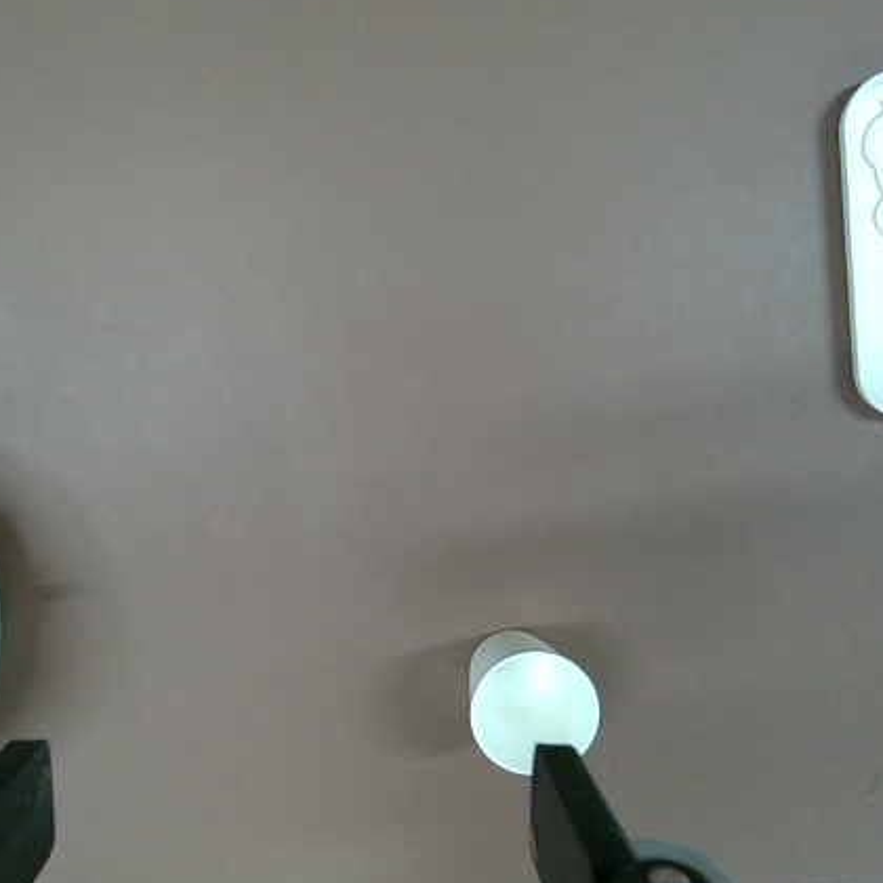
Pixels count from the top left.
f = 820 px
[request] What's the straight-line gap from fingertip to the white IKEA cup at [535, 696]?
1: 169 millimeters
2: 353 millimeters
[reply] 2: 353 millimeters
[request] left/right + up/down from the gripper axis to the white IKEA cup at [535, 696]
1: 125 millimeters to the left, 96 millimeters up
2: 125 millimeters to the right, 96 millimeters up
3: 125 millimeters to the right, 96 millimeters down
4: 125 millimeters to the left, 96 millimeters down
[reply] 3: 125 millimeters to the right, 96 millimeters down
